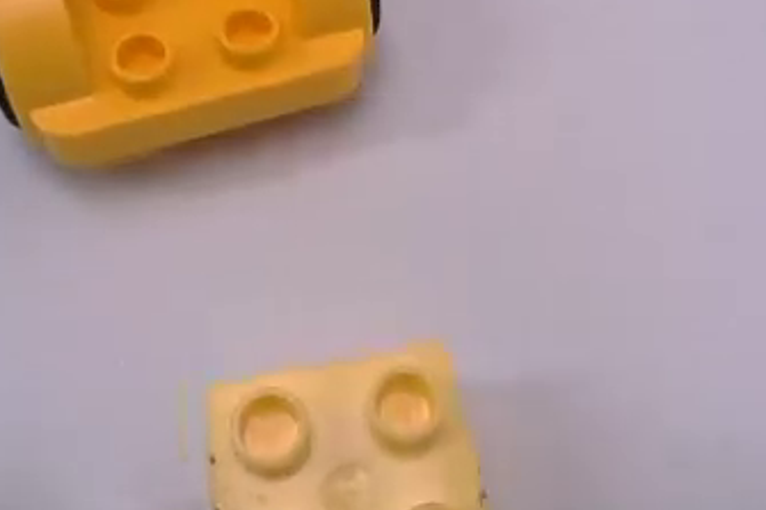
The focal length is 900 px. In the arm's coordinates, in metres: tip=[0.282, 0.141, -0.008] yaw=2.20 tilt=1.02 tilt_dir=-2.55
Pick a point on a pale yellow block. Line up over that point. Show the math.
Pale yellow block: at (353, 501)
Going straight down, the gripper lands at: (375, 489)
Offset right in the image ≈ -0.003 m
Offset up in the image ≈ -0.002 m
Image right, in the arm's axes = (cos(yaw), sin(yaw)) = (cos(2.20), sin(2.20)) = (-0.589, 0.808)
Image up, in the arm's axes = (-sin(yaw), cos(yaw)) = (-0.808, -0.589)
Move = offset right × image right + offset up × image up = -0.003 × (-0.589, 0.808) + (-0.002) × (-0.808, -0.589) = (0.003, -0.001) m
Goal = tip + move = (0.282, 0.141) + (0.003, -0.001) = (0.285, 0.140) m
Distance to move = √(0.003² + (-0.001)²) = 0.003 m
Lined up before moving (within 0.02 m)? 0.003 < 0.02, so yes
